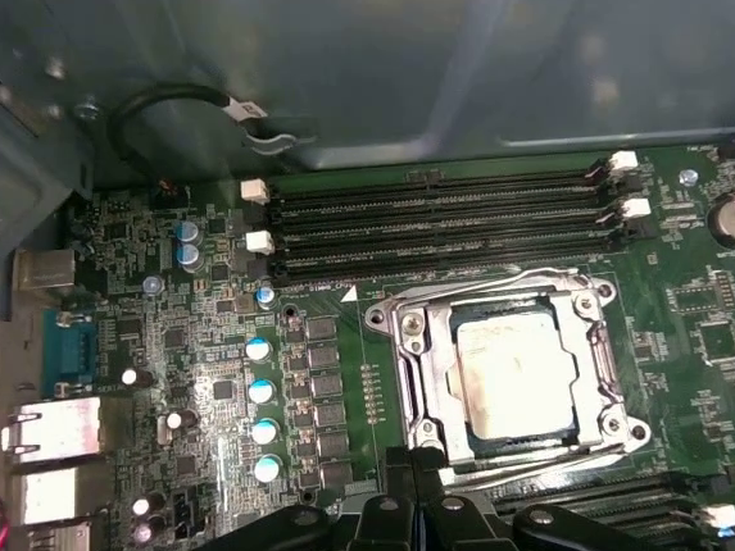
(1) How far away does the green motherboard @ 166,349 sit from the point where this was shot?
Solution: 7.4 inches
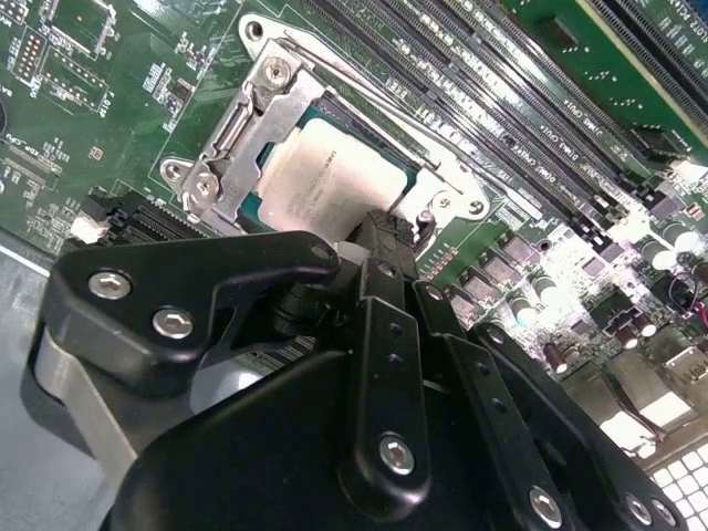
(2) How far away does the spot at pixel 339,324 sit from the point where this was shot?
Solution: 4.1 inches
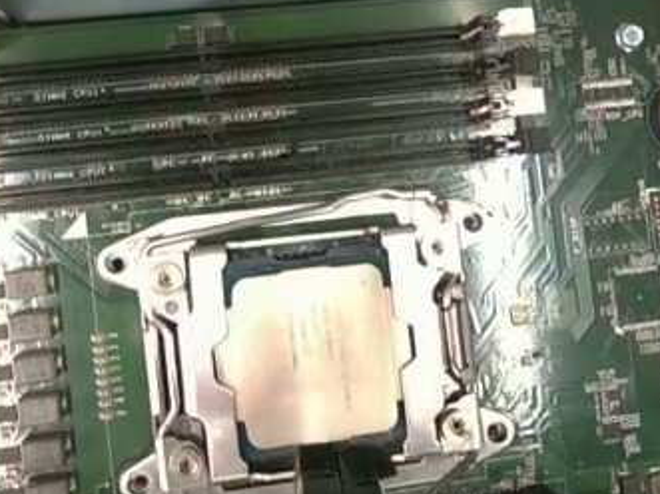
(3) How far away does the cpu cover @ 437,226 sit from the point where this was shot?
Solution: 8.2 inches
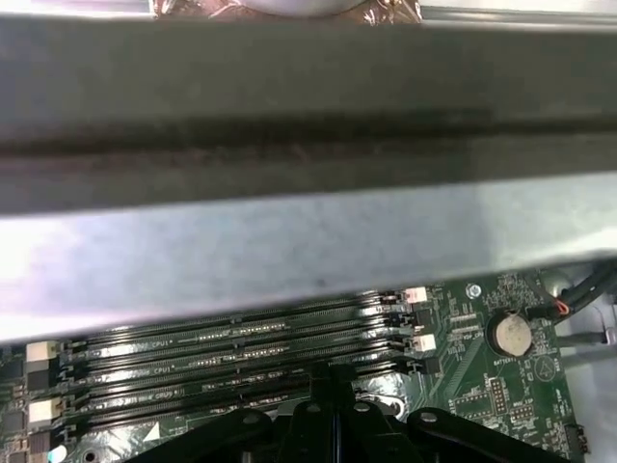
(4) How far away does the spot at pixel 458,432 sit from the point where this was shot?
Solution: 4.0 inches
